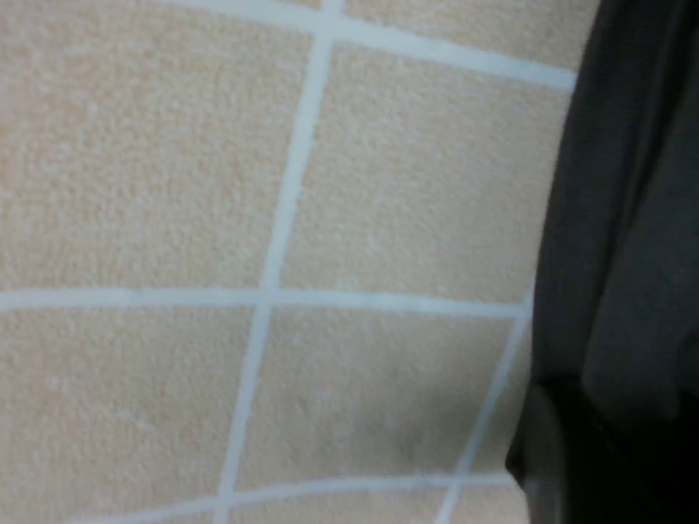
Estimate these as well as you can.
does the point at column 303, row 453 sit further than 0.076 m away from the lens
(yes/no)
yes
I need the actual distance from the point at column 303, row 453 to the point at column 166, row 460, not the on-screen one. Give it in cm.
around 2.4 cm
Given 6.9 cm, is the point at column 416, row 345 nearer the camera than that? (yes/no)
no
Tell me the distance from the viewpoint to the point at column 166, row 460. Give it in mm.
around 108 mm
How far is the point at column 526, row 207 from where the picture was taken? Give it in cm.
around 10.9 cm
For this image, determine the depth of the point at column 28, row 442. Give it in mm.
around 98 mm
